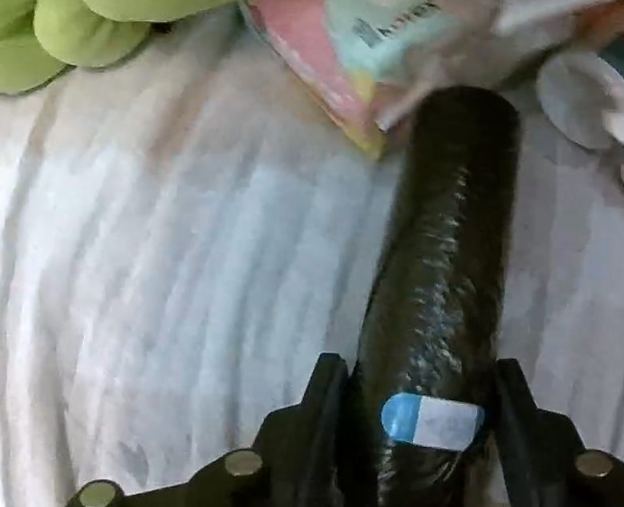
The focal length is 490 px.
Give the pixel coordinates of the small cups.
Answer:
(577, 96)

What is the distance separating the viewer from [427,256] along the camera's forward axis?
0.378 feet

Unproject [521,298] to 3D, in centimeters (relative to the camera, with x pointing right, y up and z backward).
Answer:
(7.6, -1.7, -16.8)

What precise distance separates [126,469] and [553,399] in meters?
0.158

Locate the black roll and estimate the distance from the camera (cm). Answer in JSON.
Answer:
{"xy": [440, 281], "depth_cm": 11.2}

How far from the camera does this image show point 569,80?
0.158m

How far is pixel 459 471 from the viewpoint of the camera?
95 millimetres

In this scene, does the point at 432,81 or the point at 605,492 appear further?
the point at 432,81

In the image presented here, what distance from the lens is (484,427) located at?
101 millimetres

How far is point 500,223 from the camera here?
4.78 inches

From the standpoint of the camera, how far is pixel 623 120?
0.134 metres

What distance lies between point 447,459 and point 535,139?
0.143 meters

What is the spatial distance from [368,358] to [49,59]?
0.644ft

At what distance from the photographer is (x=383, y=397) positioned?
0.341 ft

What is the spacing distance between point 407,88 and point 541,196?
0.073 meters

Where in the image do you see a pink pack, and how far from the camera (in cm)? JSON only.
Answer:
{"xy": [328, 56], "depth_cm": 15.5}

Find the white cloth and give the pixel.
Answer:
[15,265]

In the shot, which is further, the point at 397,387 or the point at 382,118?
the point at 382,118

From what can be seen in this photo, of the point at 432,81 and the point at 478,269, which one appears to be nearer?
the point at 478,269

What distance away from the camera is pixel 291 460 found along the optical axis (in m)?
0.086

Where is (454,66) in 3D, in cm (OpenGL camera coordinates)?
(4.5, 6.2, -14.9)
